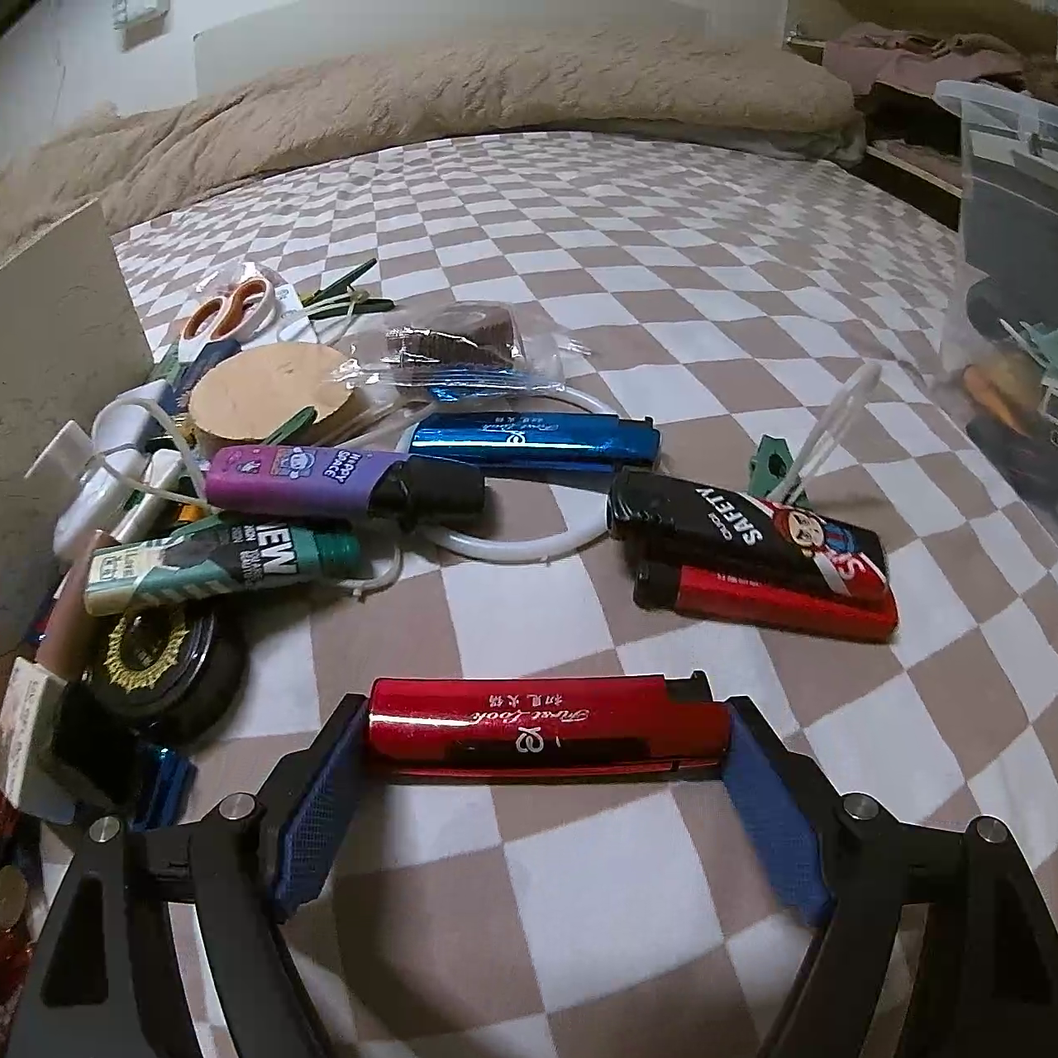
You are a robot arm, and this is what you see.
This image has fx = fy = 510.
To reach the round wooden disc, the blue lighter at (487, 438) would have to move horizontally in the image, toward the left.
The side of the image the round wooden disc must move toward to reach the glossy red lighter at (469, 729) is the right.
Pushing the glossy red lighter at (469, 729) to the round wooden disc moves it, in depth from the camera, farther
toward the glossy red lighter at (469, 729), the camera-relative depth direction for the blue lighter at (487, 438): closer
